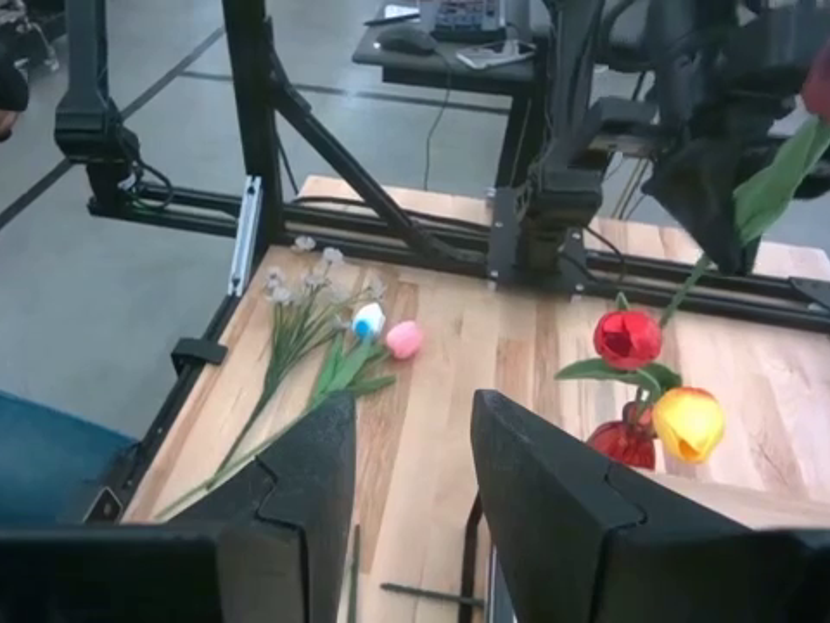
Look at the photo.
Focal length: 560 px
Query: How much should the hand move up or down, in its own frame, to line up with the yellow tulip at (689, 416) (mm)? Roughly is fine. Use a full sentence.
Result: The vertical component of the yellow tulip at (689, 416)'s offset from the gripper axis, in the wrist image, is 87 mm down.
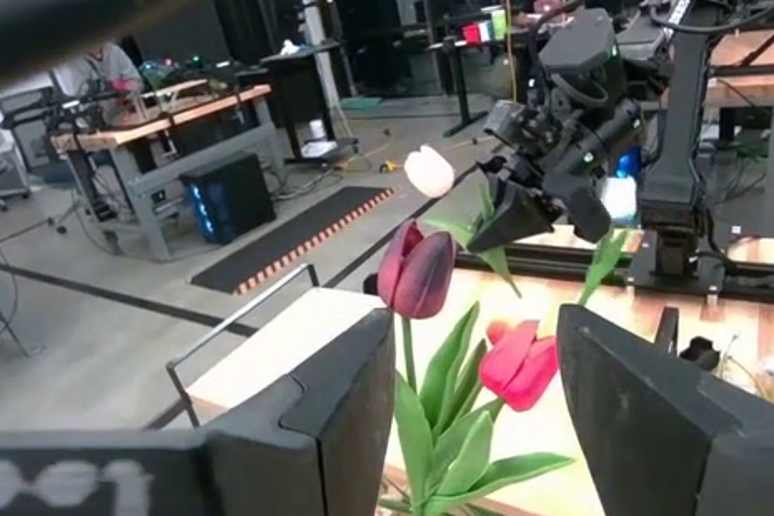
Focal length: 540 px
Query: How much should the hand move up or down, in its own frame, to line up with the pink tulip at (518, 367) (mm)? Roughly is fine. Use a full sentence.
Result: The vertical component of the pink tulip at (518, 367)'s offset from the gripper axis, in the wrist image, is 93 mm down.
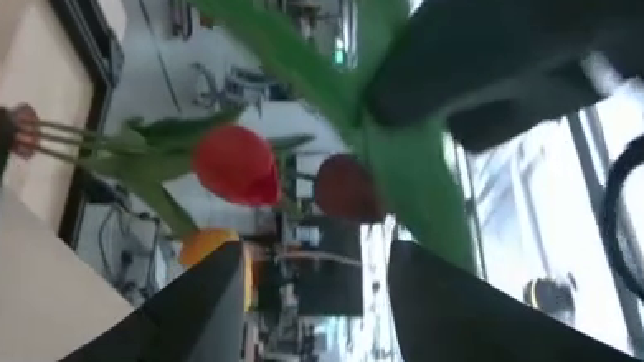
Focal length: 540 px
Query: How much should the hand move up or down, in its own frame, to line up with the leaf at (260, 27) (mm)? Roughly is fine. Use a full sentence.
Result: The vertical component of the leaf at (260, 27)'s offset from the gripper axis, in the wrist image, is 42 mm up.
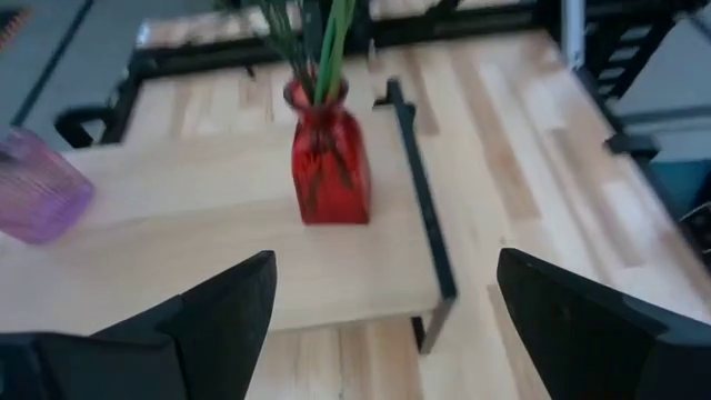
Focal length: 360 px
Query: How much should the hand move up or down, in its own frame, to line up with the red vase at (329, 160) (mm)? Roughly is fine. Use a full sentence.
Result: The vertical component of the red vase at (329, 160)'s offset from the gripper axis, in the wrist image, is 1 mm up.
